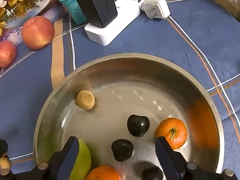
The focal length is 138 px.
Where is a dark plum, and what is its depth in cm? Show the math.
Location: (122, 150)
Edges: (112, 152), (133, 146)
Apparent span = √((133 - 112)² + (152 - 146)²) = 22 px
True span ≈ 2.5 cm
Distance from the camera = focal length × true span / apparent span = 138 × 2.5 / 22 = 15.7 cm
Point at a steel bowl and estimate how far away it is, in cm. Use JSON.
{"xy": [164, 63], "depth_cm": 15.5}
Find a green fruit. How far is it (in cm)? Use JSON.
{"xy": [82, 162], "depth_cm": 14.0}
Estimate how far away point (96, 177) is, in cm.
13.0
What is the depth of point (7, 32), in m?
0.255
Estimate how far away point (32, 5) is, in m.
0.231
